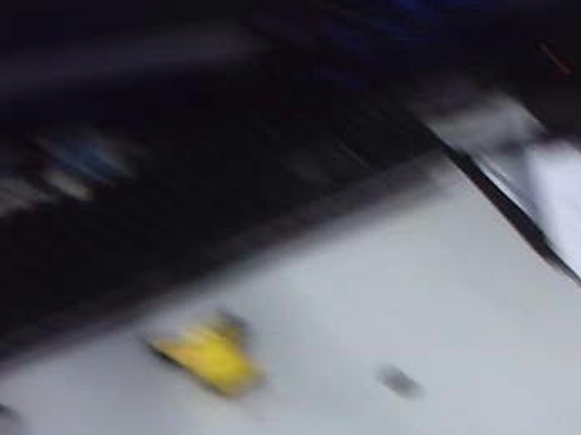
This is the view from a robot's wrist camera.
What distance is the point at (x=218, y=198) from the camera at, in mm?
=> ~624 mm
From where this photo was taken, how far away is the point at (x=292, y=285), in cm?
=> ~59.3 cm
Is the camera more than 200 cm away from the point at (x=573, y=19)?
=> No
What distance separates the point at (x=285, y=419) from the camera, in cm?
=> ~48.1 cm
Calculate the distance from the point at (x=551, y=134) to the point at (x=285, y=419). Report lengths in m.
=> ~0.466 m
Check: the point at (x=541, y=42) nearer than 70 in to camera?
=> Yes
